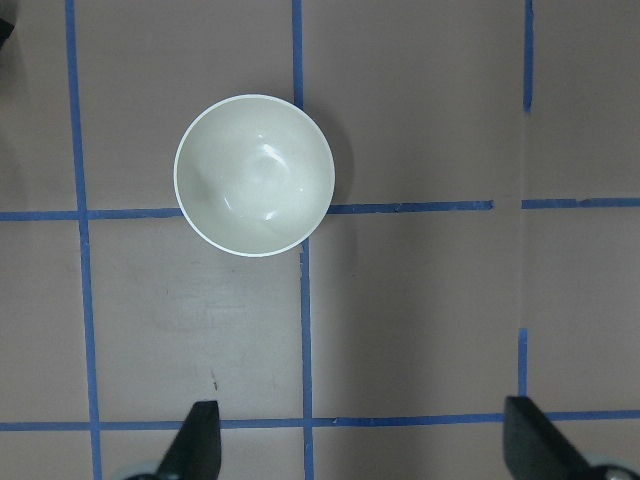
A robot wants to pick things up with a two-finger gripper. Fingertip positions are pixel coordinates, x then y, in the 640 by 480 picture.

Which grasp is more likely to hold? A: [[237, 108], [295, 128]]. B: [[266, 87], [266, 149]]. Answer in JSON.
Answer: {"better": "B", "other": "too_narrow"}

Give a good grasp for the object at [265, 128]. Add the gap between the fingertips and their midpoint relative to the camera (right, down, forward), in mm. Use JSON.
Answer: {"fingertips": [[269, 145], [286, 94]], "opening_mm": 53, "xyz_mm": [-47, -120, 467]}

